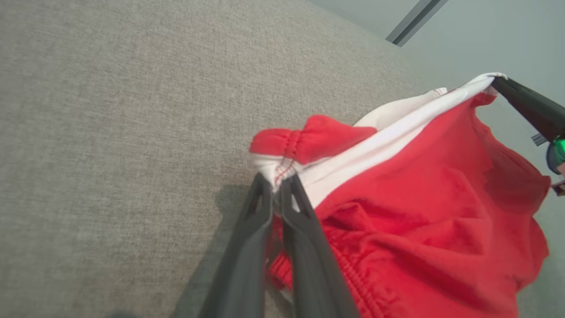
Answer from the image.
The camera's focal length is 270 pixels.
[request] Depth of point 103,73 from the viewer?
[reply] ~5.0 in
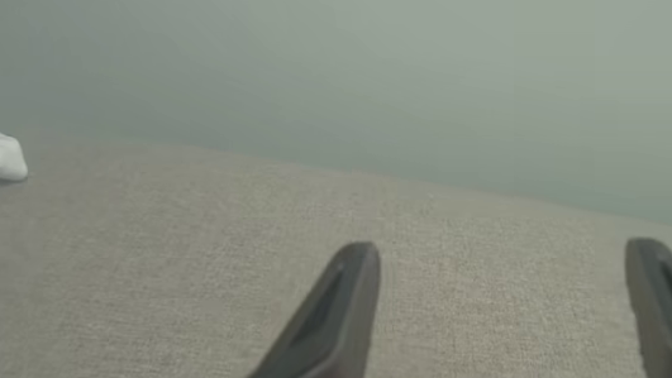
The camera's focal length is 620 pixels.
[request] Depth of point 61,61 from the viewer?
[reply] ~28.8 in
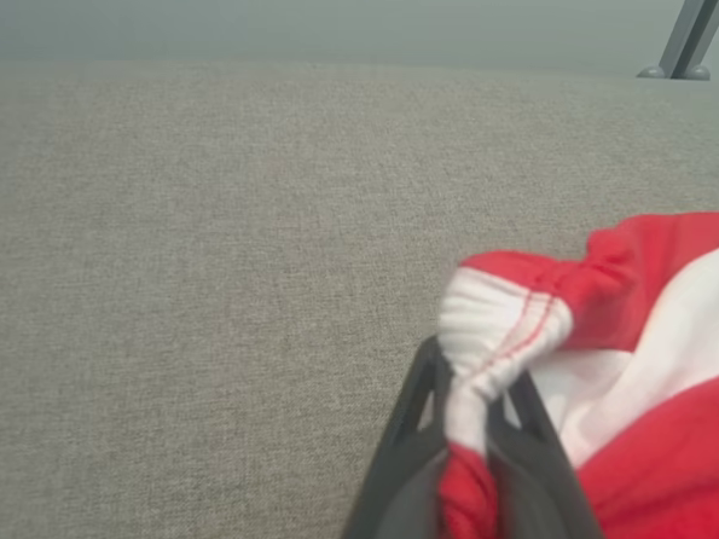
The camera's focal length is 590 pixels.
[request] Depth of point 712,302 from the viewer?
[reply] ~5.5 in
